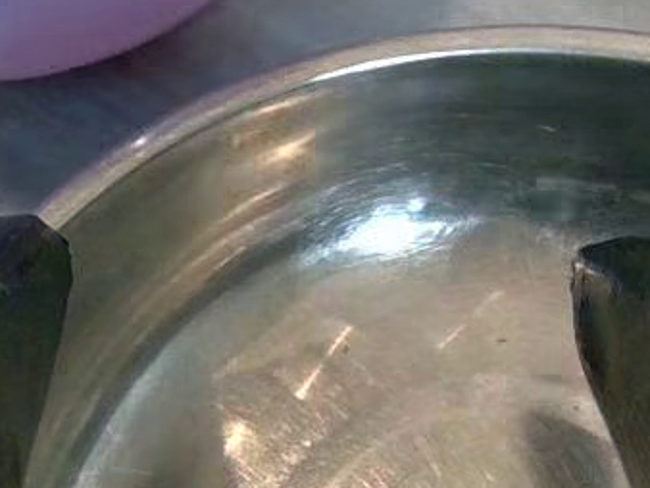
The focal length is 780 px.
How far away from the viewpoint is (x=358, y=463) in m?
0.117

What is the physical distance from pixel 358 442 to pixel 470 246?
0.036m

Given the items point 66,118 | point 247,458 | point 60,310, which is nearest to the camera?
point 60,310

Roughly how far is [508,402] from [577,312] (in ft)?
0.066

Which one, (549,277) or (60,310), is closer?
(60,310)

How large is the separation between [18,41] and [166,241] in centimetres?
3.8

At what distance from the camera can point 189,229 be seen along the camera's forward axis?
4.56 inches

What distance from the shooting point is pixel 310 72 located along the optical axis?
0.110 metres

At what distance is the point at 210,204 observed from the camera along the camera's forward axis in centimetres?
11.6

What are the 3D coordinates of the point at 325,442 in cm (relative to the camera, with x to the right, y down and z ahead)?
(0.0, 3.0, 11.9)

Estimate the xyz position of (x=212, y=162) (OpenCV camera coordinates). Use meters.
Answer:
(-0.016, -0.012, 0.111)

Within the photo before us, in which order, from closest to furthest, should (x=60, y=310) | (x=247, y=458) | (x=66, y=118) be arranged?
(x=60, y=310) → (x=247, y=458) → (x=66, y=118)

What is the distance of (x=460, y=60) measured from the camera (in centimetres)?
11.0

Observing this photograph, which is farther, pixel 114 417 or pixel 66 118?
pixel 66 118

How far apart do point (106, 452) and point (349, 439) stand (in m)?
0.036

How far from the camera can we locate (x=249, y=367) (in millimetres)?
123

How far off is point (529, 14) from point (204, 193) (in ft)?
0.269

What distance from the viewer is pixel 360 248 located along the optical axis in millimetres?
128

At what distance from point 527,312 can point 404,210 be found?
25 millimetres

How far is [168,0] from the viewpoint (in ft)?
0.407

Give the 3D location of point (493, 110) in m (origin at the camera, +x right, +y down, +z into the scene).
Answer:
(0.025, -0.020, 0.117)

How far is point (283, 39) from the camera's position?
0.158 meters
